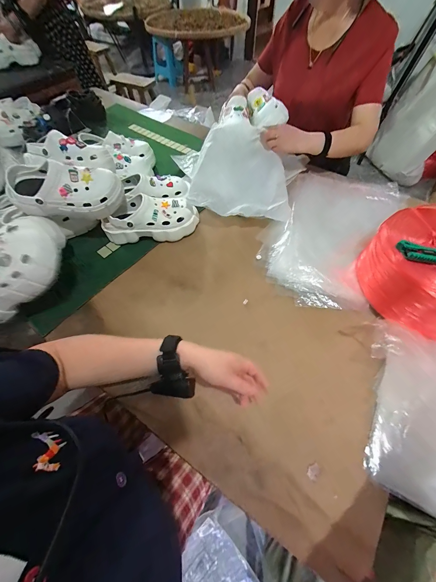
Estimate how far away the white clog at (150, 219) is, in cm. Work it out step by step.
Edge pixels: (100, 222), (199, 216)
Actual size ≈ 28.2 cm
Size in the image = √((199 − 100)² + (222 − 216)²) = 99 px
Focal length ≈ 240 px
Depth = focal length × actual size / size in the image = 240 × 28.2 / 99 = 68.4 cm
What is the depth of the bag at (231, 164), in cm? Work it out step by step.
Edge pixels: (186, 172), (284, 172)
Actual size ≈ 29.5 cm
Size in the image = 284 − 186 = 98 px
Depth = focal length × actual size / size in the image = 240 × 29.5 / 98 = 72.2 cm
